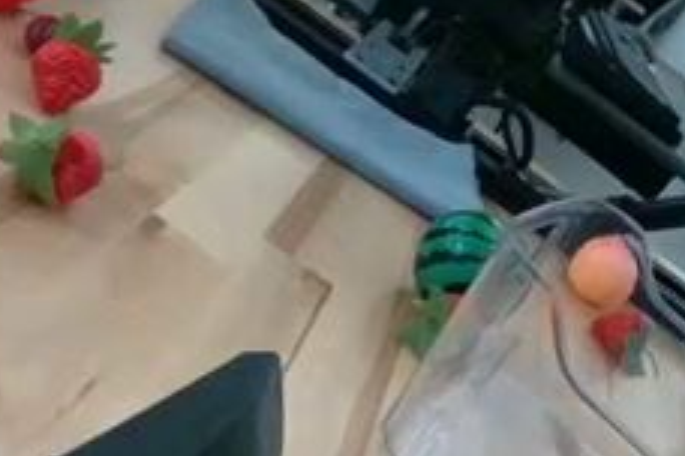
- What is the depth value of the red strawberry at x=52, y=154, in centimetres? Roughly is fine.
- Approximately 33 cm
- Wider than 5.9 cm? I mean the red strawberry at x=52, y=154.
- No
